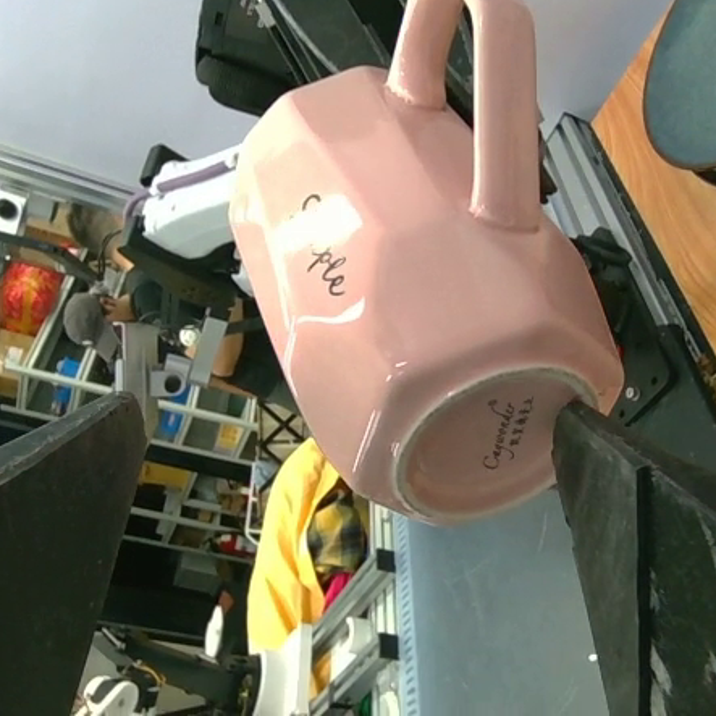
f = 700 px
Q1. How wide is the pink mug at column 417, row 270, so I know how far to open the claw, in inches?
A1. 2.7 in

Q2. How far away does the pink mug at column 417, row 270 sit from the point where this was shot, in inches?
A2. 5.3 in

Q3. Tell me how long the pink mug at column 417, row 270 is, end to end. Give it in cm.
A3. 11.5 cm

